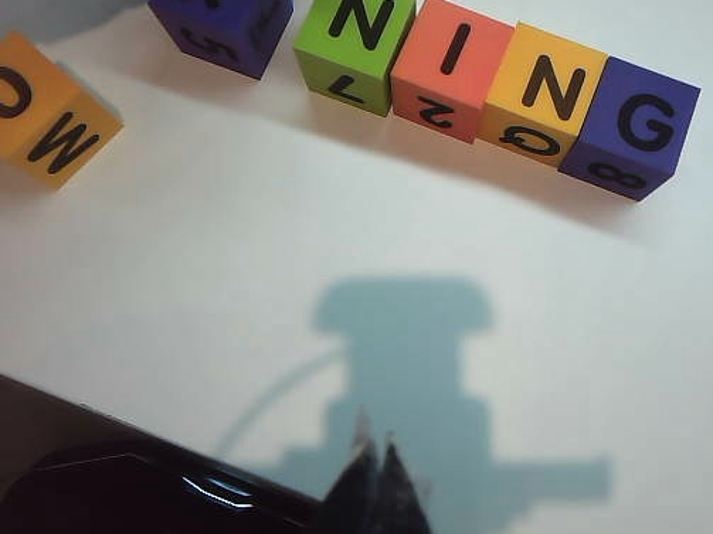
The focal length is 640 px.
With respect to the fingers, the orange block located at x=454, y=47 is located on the right.
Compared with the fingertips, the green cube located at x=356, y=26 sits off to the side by 40 mm to the left.
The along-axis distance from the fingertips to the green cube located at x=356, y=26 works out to 275 mm.
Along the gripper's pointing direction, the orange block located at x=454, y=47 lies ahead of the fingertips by 270 mm.
